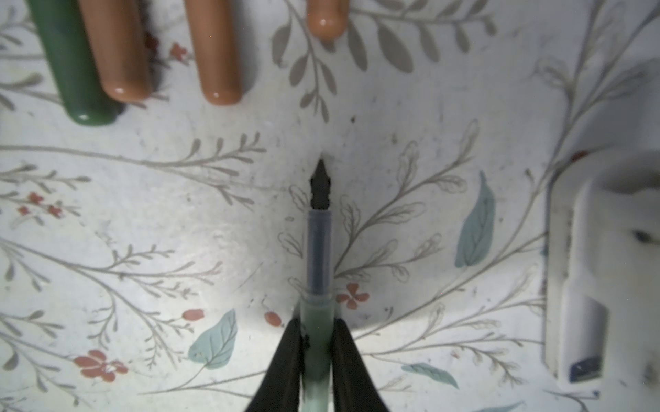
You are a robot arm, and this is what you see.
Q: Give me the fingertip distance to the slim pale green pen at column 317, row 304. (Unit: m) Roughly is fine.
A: 0.02 m
